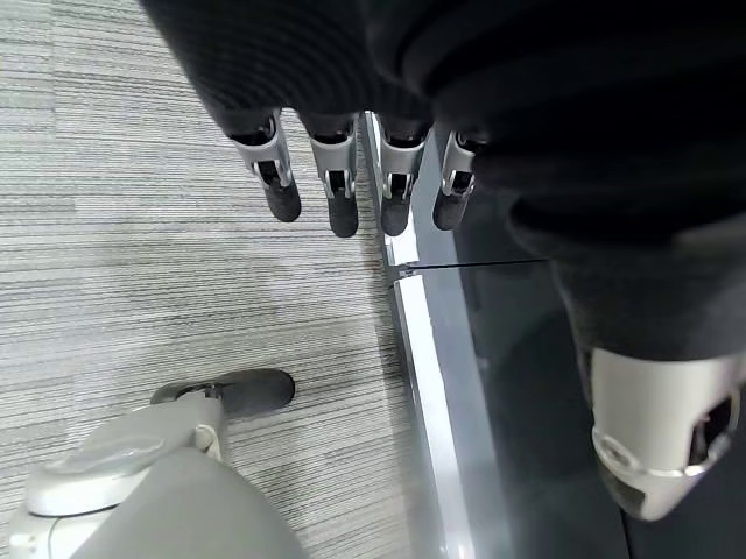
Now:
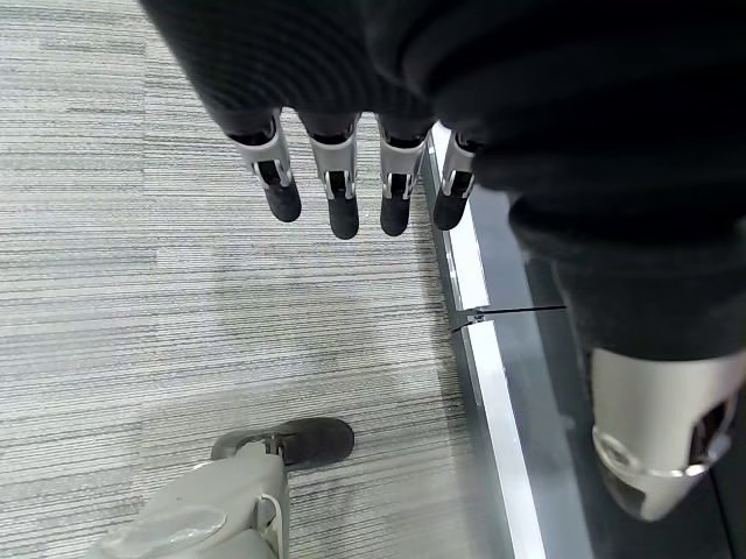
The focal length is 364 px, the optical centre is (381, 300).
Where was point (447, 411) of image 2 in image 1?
[382, 360]
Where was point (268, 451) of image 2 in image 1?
[208, 396]
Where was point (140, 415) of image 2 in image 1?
[70, 369]
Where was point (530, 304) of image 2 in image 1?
[456, 260]
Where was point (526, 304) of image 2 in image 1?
[452, 260]
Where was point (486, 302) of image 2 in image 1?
[416, 258]
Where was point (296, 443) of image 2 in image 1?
[236, 392]
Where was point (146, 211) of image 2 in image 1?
[60, 155]
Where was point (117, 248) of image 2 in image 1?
[29, 196]
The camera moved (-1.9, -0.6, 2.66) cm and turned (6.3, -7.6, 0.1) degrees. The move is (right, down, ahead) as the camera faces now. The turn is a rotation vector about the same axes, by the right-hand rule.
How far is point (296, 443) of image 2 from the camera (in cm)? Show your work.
In image 1: (236, 392)
Lens distortion: small
With the camera's turn undone = (236, 392) rotated by (-6.3, 7.6, -0.1) degrees = (286, 431)
Disparity in y = 431 - 443 = -12 px
Pixels from centre = 431 - 300 = 131 px
Depth = (focal length * move down - pixels from centre * move ahead) / disparity = (364 * (-0.6) - 131 * 2.66) / (-12) = (-218.4 - 348.46) / (-12) = -566.86 / (-12) = 47.2 cm
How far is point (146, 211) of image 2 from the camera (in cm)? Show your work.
In image 1: (60, 155)
Lens distortion: small
With the camera's turn undone = (60, 155) rotated by (-6.3, 7.6, -0.1) degrees = (146, 211)
Disparity in x = 146 - 146 = 0 px, too small to triangulate
Estimated depth ~ 53.2 cm
